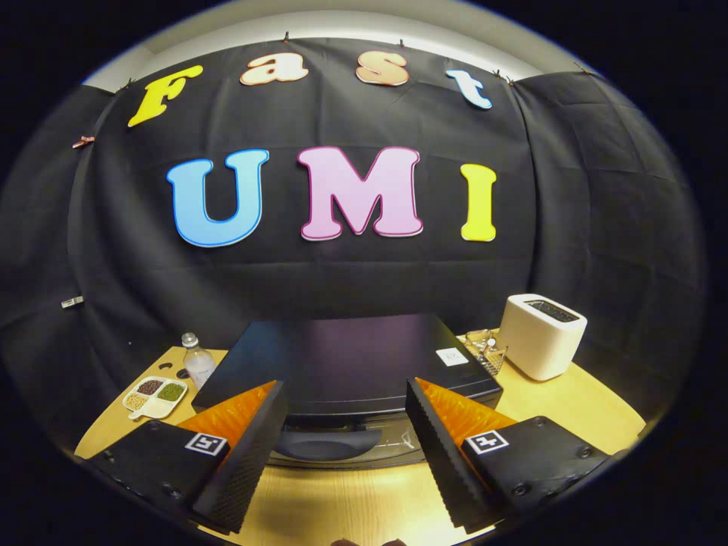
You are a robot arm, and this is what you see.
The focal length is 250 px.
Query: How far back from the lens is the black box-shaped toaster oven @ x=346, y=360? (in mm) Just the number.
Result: 265
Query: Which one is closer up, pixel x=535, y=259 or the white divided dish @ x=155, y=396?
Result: white divided dish @ x=155, y=396
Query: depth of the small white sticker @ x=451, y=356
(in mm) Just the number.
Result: 260
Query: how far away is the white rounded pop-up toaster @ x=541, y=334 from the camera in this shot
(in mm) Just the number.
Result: 403
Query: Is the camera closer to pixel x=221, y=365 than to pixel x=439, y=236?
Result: Yes
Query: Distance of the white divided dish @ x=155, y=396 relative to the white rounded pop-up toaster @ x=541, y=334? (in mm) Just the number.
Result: 830
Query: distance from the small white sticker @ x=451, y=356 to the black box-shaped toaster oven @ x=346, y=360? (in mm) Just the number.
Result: 122
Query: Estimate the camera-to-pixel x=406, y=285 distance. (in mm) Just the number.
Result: 736
